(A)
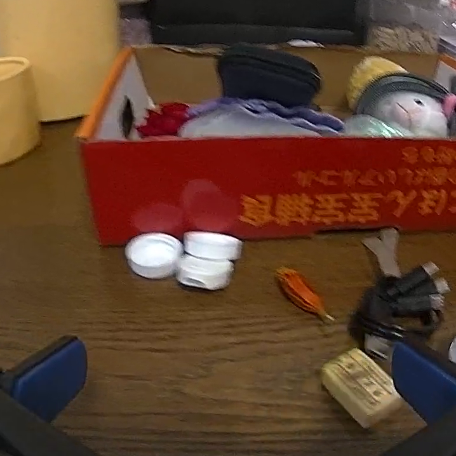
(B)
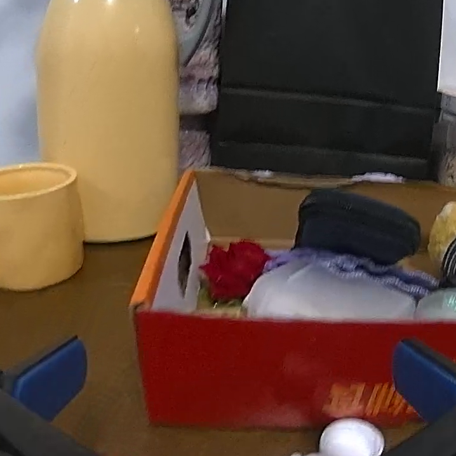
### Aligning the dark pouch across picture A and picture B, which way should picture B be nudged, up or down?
Up

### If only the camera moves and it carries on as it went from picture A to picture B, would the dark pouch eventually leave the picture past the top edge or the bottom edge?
The bottom edge

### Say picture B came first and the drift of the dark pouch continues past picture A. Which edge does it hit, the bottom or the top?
The top

